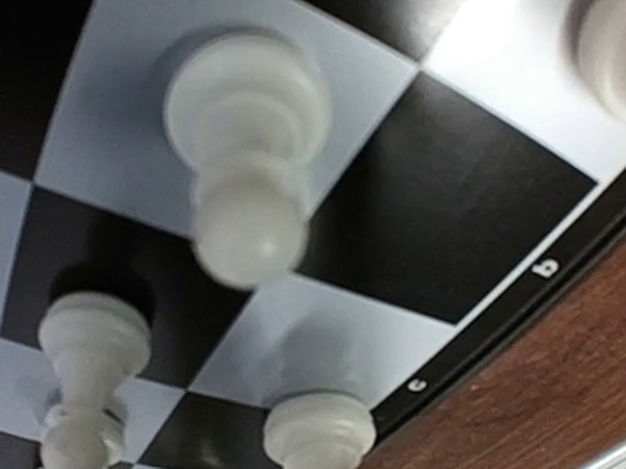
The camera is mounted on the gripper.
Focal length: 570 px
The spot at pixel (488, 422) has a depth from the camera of 5.7 inches.
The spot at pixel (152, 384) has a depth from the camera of 3.4 inches.
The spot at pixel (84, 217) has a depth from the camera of 2.5 inches.
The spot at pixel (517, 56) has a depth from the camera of 2.2 inches.
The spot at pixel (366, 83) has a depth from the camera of 2.2 inches.
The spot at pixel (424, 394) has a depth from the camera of 3.8 inches.
